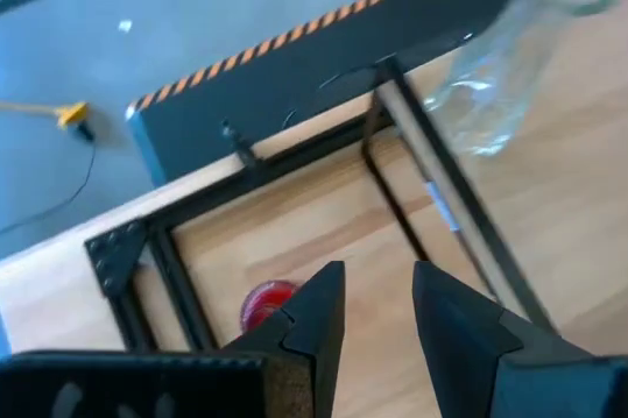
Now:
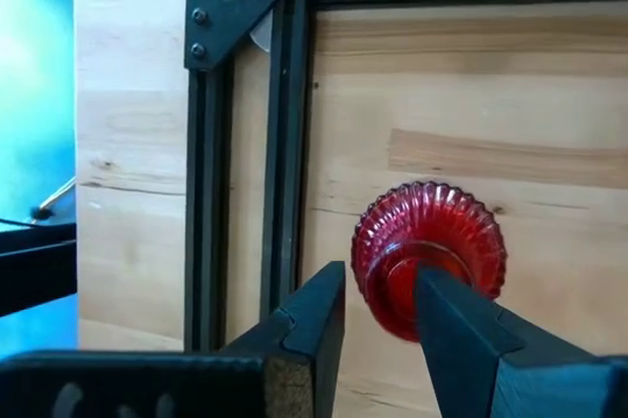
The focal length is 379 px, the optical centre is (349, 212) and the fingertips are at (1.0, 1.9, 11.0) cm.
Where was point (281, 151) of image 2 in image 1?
[186, 313]
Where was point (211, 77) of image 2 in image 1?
[123, 296]
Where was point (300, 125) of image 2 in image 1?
[190, 293]
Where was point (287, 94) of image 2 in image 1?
[175, 281]
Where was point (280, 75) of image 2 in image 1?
[166, 273]
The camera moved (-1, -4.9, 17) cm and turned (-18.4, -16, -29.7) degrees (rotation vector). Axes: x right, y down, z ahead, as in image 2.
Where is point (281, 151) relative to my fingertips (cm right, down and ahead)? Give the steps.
In image 1: (186, 313)
Lens distortion: small, but the parallax is too slight for a reliable depth
Estimated depth ≈ 22.8 cm
Right of the camera = (x - centre x) × depth / focal length = (281 - 349) × 22.8 / 379 = -4.1 cm
Down from the camera = (y - centre y) × depth / focal length = (151 - 212) × 22.8 / 379 = -3.7 cm
From the fingertips = (right, down, depth) - fingertips = (-4.1, -3.7, 22.8) - (1.0, 1.9, 11.0) = (-5.1, -5.6, 11.8) cm
Between the fingers? no
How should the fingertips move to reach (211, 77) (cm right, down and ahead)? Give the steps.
In image 1: (123, 296)
Lens distortion: small
With the camera's turn undone = (123, 296) rotated by (18.4, 16, 29.7) degrees = (261, 89)
Shift in x = 261 - 211 = 50 px
Pixels from centre = 261 - 349 = -88 px
Depth = (focal length × move right - pixels from centre × move ahead) / shift = (379 × (-1) - (-88) × 17) / 50 = (-379 - (-1496)) / 50 = 1117 / 50 = 22.3 cm
Right of the camera = (x - centre x) × depth / focal length = (211 - 349) × 22.3 / 379 = -8.1 cm
Down from the camera = (y - centre y) × depth / focal length = (77 - 212) × 22.3 / 379 = -7.9 cm
From the fingertips = (right, down, depth) - fingertips = (-8.1, -7.9, 22.3) - (1.0, 1.9, 11.0) = (-9.1, -9.8, 11.3) cm
Between the fingers? no
